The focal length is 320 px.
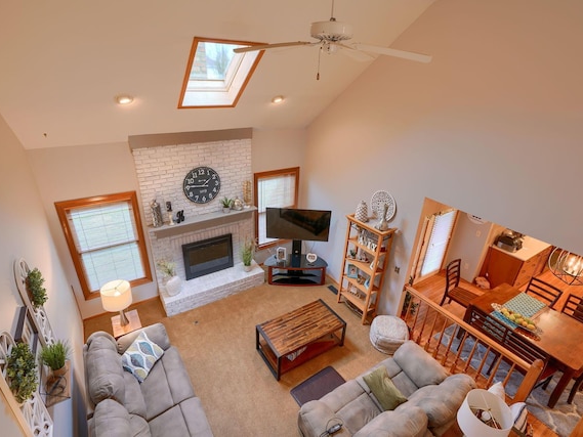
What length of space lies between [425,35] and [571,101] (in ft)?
5.99

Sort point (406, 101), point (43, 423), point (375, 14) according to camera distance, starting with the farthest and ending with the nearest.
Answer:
point (406, 101) > point (375, 14) > point (43, 423)

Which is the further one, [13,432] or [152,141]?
[152,141]

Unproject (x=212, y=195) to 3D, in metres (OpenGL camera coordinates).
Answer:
(-1.43, 0.41, -5.79)

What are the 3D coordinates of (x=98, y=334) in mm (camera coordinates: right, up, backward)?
(-2321, -1395, -3844)

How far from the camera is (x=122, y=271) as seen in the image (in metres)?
5.45

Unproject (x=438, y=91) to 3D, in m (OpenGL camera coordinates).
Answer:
(1.80, 1.56, -3.98)

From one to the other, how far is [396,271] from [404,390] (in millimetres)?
1780

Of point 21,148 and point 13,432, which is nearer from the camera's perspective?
point 13,432

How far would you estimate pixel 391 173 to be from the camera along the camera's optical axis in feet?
16.0

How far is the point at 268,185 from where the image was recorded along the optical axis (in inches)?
257

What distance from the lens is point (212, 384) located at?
14.4ft

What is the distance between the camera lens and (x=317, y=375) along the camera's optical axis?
4.57 metres

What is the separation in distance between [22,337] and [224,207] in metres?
3.80

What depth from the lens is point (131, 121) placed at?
4277mm

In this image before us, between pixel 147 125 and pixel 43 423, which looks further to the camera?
pixel 147 125

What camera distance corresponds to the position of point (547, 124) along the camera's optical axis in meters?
3.10

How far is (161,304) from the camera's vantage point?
5.80 m

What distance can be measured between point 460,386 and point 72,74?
5.06m

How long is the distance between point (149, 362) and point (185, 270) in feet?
6.87

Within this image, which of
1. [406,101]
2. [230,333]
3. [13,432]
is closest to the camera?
[13,432]

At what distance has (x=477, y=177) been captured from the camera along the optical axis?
12.5 feet

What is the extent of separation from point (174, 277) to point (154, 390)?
6.86 ft
